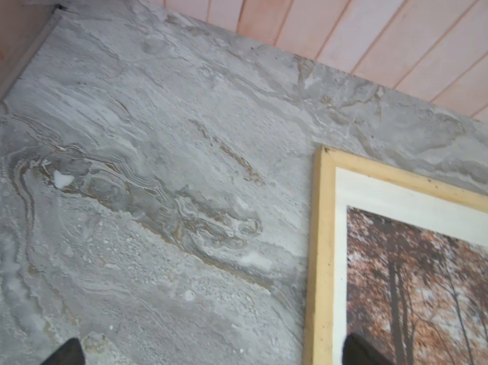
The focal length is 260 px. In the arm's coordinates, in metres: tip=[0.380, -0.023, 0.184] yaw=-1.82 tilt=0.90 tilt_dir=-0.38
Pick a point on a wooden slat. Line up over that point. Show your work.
Wooden slat: at (260, 23)
Going straight down, the gripper lands at: (179, 337)
Error right in the picture ≈ 0.103 m
Error up in the picture ≈ 0.410 m
Picture right, in the arm's axes = (cos(yaw), sin(yaw)) = (cos(-1.82), sin(-1.82)) = (-0.247, -0.969)
Picture up, in the arm's axes = (-sin(yaw), cos(yaw)) = (0.969, -0.247)
Move = error right × picture right + error up × picture up = 0.103 × (-0.247, -0.969) + 0.410 × (0.969, -0.247) = (0.372, -0.201) m
Target = tip + move = (0.380, -0.023) + (0.372, -0.201) = (0.752, -0.224) m
Distance to move = √(0.372² + (-0.201)²) = 0.423 m
Already lined up (within 0.02 m)? 0.423 ≥ 0.02, so no
